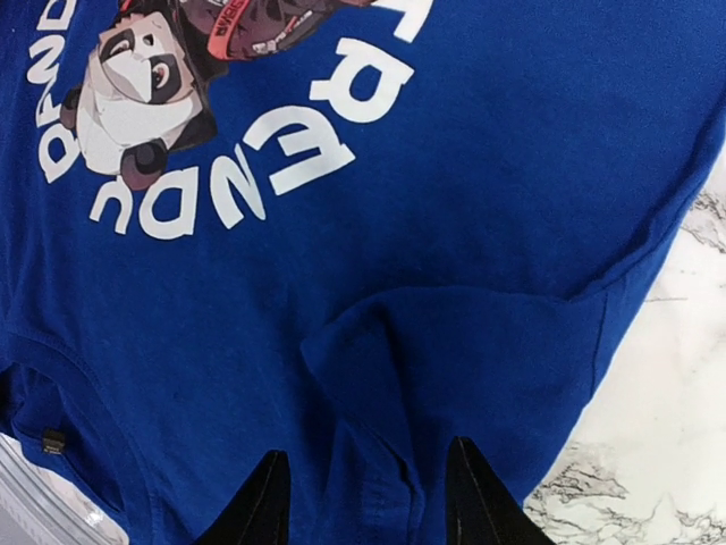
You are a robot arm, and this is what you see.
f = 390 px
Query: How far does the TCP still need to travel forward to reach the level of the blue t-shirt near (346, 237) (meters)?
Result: 0.06
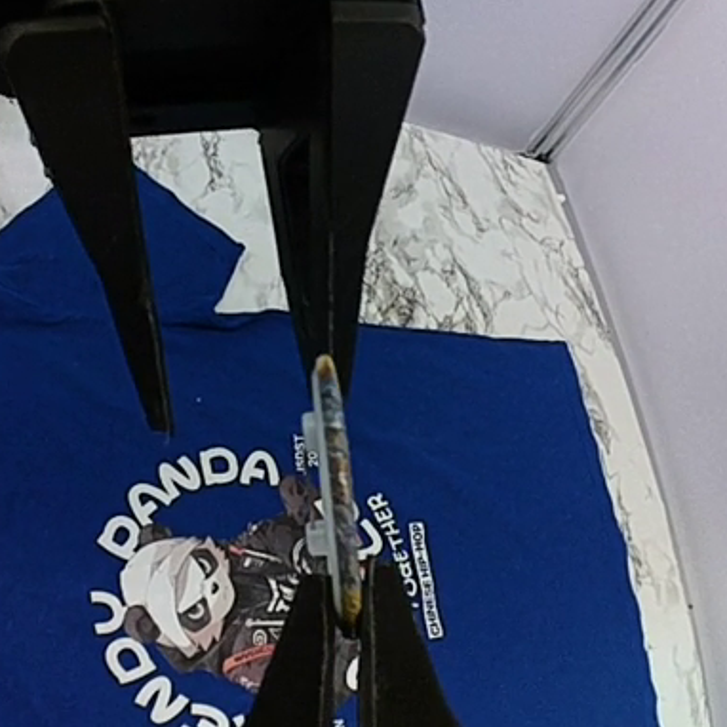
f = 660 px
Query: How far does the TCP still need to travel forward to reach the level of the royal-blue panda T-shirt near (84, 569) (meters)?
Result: 0.19
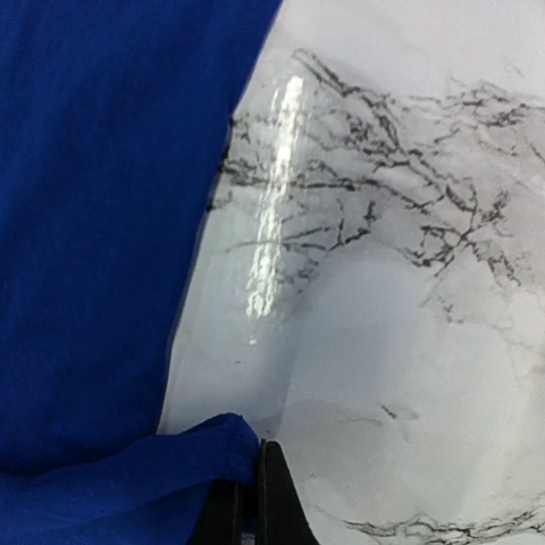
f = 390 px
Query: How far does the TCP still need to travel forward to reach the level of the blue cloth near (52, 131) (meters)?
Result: 0.06
